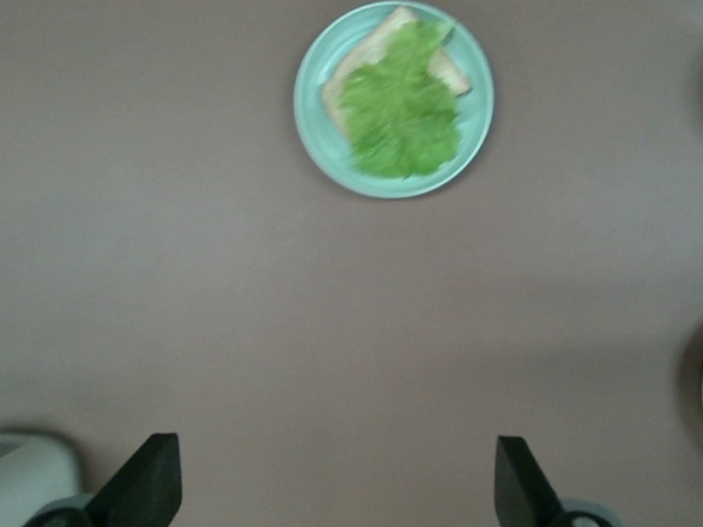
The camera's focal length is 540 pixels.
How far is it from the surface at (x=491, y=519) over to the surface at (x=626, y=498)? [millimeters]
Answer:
Roughly 146 mm.
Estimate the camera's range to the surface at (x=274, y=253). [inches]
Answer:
Roughly 22.7 in.
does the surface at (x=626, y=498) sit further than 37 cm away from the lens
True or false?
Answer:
True.
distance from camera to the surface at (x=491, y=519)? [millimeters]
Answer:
Roughly 566 mm.
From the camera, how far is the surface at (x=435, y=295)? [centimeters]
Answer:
Roughly 56.9 cm.
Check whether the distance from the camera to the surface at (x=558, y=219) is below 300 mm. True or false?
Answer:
False.
